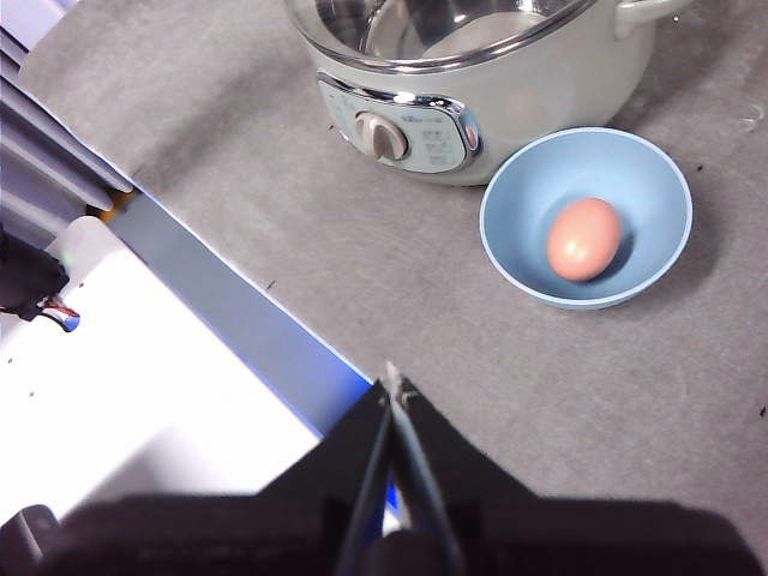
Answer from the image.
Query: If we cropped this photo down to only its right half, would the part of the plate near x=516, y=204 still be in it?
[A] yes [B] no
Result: [A]
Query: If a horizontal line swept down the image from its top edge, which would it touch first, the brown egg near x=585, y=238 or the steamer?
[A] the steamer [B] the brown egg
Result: [A]
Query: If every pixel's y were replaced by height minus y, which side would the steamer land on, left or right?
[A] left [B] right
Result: [B]
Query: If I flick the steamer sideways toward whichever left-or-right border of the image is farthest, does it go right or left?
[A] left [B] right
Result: [A]
